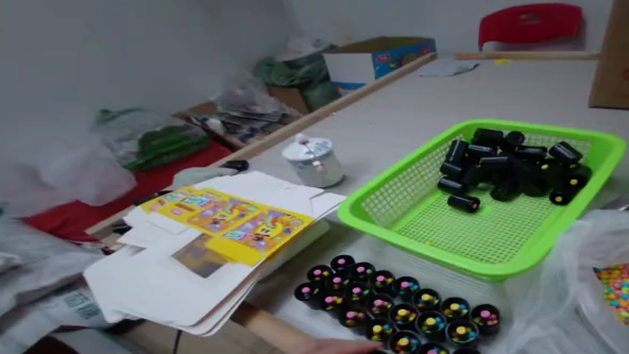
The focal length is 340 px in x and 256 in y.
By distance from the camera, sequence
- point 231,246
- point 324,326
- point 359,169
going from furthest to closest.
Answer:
point 359,169 → point 231,246 → point 324,326

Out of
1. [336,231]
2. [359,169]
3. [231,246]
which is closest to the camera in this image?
[231,246]

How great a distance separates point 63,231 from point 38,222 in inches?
4.82

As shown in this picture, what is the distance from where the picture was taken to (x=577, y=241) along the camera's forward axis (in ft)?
0.793

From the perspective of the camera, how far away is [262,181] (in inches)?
24.74

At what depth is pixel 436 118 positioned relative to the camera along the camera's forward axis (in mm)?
783

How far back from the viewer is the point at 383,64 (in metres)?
1.670

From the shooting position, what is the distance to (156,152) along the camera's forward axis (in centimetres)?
164.1

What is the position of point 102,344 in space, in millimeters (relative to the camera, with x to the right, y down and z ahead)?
(-635, 693, 1176)

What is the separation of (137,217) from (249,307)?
0.305m

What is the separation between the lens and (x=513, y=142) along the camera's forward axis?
1.557 feet

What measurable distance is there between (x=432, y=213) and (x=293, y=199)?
203mm

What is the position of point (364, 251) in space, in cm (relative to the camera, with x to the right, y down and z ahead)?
(6.5, 13.8, 46.7)

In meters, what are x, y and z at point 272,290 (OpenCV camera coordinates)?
(-0.056, 0.196, 0.454)

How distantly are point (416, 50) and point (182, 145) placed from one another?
116.4 centimetres

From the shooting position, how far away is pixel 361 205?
1.499 feet

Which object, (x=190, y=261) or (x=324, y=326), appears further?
(x=190, y=261)

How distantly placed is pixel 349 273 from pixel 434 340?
14.5 cm

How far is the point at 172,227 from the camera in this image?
561 mm

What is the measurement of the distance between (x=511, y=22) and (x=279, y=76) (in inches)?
46.49

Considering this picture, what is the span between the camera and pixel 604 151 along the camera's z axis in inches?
14.53

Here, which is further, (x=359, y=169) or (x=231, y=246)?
(x=359, y=169)
